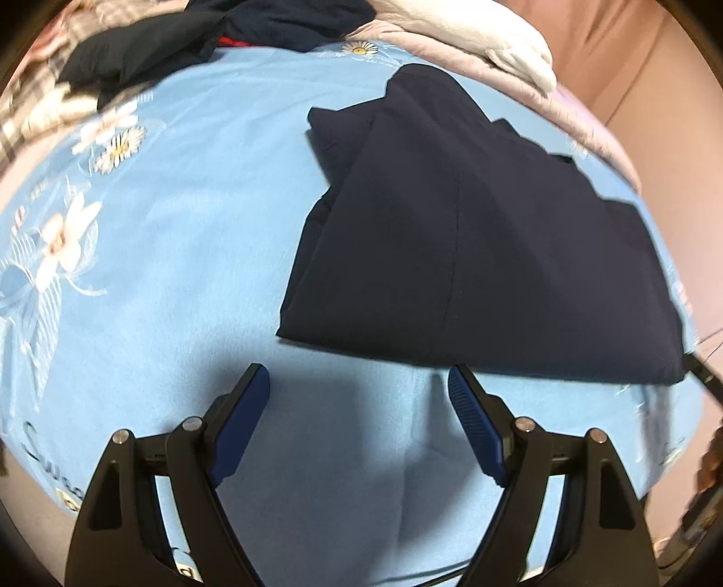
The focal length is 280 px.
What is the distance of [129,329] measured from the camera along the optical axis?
10.6 cm

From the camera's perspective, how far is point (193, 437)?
0.063m

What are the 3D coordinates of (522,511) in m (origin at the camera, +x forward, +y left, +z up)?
(0.039, -0.034, -0.045)

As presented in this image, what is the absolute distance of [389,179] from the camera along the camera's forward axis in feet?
0.468

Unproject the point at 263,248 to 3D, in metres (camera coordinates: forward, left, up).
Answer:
(0.144, 0.052, 0.027)

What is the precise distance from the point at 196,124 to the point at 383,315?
24.8 centimetres

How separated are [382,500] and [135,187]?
0.828 feet

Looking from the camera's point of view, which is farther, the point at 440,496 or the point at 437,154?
the point at 437,154

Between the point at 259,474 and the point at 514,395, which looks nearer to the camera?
the point at 259,474

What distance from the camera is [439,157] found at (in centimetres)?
16.2

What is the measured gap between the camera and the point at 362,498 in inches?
3.78

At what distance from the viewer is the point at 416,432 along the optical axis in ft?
0.378

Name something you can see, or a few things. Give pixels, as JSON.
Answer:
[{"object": "dark garment", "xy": [475, 253]}]

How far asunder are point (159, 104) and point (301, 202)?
0.267 meters

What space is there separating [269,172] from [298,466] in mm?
176

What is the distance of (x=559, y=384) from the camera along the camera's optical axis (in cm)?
13.8

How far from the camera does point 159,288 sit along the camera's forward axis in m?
0.120

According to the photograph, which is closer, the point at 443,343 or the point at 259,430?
the point at 259,430
